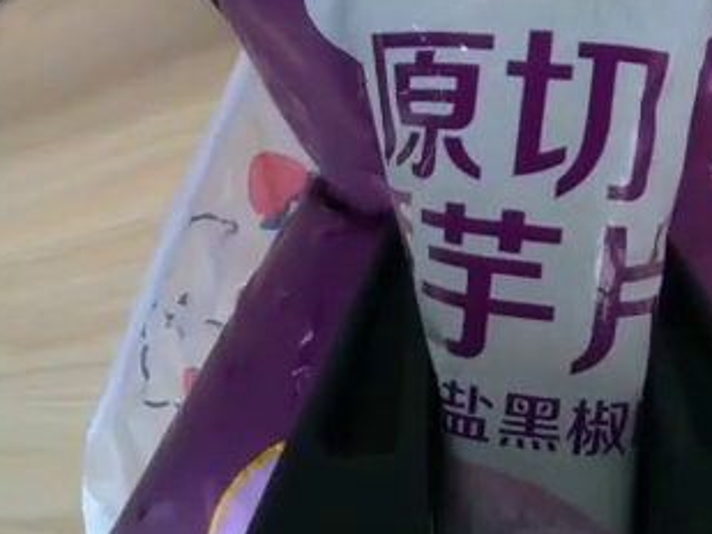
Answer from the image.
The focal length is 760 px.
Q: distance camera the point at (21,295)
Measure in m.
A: Approximately 0.454 m
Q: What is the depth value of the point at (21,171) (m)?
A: Approximately 0.500 m
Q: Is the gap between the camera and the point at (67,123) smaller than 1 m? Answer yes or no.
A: Yes
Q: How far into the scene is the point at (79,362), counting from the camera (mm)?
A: Approximately 406 mm
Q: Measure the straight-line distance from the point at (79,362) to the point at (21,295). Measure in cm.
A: Approximately 7.5 cm
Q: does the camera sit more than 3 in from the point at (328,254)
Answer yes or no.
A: Yes
